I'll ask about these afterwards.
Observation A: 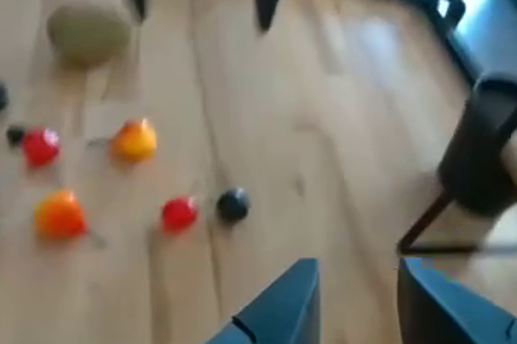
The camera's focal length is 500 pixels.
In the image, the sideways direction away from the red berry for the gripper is right.
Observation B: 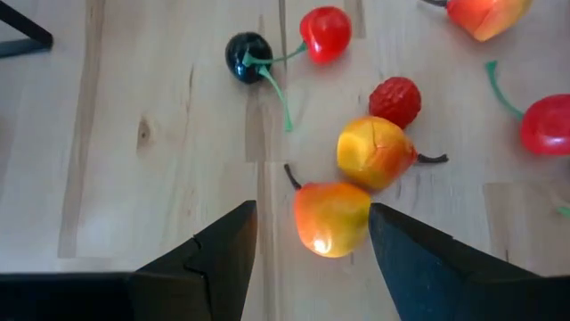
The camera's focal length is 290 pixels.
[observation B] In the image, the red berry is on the right.
